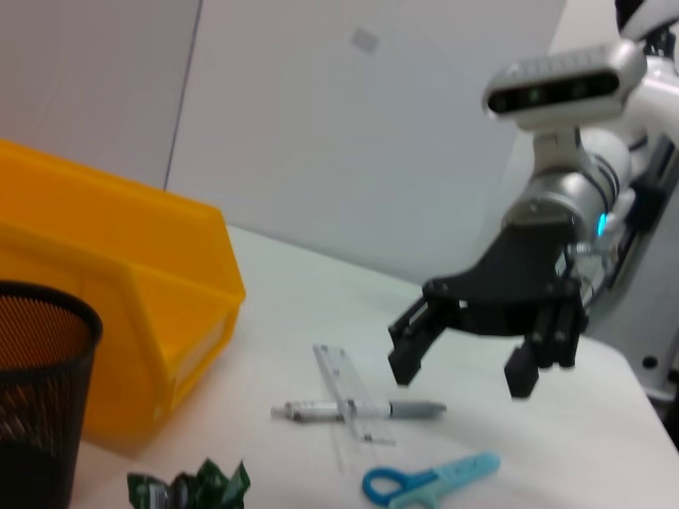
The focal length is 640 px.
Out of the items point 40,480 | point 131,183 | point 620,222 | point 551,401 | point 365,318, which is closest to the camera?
point 40,480

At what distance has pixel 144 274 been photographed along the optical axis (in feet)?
1.583

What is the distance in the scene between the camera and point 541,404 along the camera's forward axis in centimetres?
58.3

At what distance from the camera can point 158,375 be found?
36.0cm

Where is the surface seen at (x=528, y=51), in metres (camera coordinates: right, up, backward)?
(0.218, 0.228, -0.723)

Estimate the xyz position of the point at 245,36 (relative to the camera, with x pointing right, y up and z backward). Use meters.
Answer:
(-0.101, 0.257, -0.756)

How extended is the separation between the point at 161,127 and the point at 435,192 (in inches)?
13.30

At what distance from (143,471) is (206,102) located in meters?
0.516

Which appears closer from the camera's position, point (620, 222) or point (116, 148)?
point (116, 148)

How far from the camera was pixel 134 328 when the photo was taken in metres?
0.353

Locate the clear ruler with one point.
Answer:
[350,405]

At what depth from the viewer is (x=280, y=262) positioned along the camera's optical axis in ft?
2.460

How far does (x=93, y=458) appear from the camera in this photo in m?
0.373

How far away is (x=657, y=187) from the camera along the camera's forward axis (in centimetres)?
175.1

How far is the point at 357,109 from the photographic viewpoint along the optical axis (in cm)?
76.3

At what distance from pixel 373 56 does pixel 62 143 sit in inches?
15.42

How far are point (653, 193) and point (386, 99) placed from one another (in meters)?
1.273

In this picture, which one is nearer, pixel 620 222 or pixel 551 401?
pixel 551 401
